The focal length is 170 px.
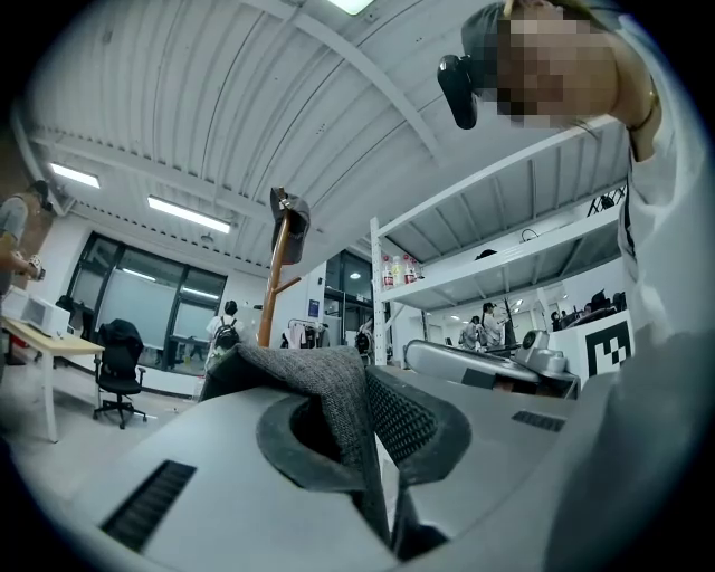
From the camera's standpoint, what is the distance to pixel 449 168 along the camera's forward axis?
1363 mm

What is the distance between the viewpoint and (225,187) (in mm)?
1614

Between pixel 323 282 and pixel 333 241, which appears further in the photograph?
pixel 323 282

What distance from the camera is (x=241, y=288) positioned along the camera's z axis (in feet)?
10.379

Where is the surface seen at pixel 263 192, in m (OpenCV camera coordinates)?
(-1.167, -1.166, 1.813)

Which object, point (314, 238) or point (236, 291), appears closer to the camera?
point (314, 238)

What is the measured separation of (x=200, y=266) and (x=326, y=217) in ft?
9.847

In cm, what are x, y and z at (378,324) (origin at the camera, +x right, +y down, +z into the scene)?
(11.2, 20.0, 84.3)

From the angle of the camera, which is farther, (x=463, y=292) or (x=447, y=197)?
(x=463, y=292)

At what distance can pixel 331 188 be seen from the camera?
1.868m

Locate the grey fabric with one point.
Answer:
[325, 385]

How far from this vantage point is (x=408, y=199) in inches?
76.27

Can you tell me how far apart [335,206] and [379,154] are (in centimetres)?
87.5

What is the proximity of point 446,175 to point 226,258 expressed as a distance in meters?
4.073

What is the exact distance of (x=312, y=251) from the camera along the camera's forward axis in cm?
288.7

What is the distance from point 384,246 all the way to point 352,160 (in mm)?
1203

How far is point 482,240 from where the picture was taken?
106.2cm

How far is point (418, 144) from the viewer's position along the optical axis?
4.369ft
